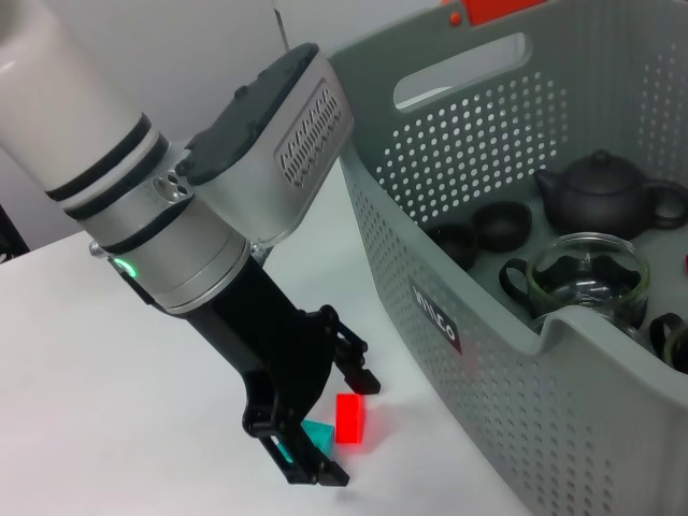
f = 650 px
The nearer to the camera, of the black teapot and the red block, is the red block.
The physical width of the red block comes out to 1.8 cm.
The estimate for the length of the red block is 3.1 cm.
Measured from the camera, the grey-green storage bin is 30.9 cm away.
